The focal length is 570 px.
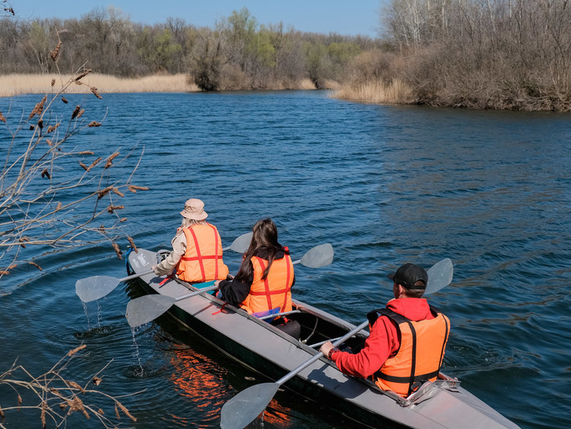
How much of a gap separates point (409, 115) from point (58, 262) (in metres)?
19.3

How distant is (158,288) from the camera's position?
670 cm

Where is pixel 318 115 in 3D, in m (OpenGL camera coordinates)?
(1.55, 4.62, -26.89)

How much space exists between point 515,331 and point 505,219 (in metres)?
4.49

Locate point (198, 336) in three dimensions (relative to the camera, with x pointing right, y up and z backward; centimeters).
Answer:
(-95, -132, -622)

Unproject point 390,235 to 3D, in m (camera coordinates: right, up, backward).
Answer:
(1.79, -0.36, -9.73)

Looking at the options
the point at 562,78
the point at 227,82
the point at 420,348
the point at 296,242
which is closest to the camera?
the point at 420,348

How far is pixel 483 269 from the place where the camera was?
26.7 feet

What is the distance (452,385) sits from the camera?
14.4ft

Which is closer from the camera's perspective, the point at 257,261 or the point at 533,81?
the point at 257,261

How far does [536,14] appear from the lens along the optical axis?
2543cm

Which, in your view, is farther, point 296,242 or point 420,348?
point 296,242

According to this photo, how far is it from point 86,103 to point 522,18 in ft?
69.2

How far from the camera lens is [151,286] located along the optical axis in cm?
680

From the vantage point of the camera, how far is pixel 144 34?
56781 mm

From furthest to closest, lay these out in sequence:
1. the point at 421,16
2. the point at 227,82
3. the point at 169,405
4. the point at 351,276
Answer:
the point at 227,82 → the point at 421,16 → the point at 351,276 → the point at 169,405

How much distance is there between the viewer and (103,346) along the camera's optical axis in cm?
615

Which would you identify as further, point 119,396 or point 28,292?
point 28,292

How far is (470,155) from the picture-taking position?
16.2 m

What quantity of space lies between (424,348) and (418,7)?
37811mm

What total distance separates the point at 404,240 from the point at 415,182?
4.39 meters

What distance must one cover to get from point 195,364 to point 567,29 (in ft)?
78.9

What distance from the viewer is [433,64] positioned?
2772 cm
